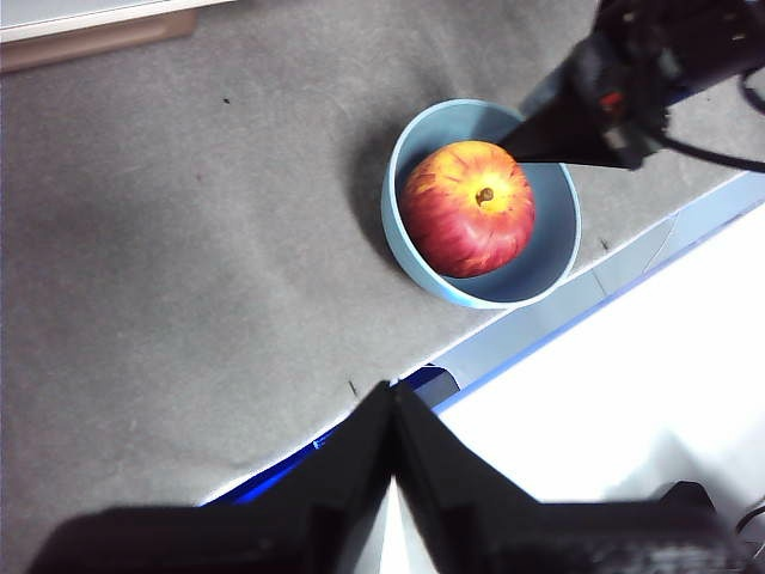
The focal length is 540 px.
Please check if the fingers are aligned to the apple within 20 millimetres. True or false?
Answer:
False
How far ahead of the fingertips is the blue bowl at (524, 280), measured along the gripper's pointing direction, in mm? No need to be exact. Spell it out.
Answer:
One hundred eighty-nine millimetres
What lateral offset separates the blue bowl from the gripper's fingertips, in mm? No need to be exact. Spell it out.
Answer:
Right: seventy-five millimetres
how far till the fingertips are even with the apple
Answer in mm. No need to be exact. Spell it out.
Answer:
One hundred seventy millimetres
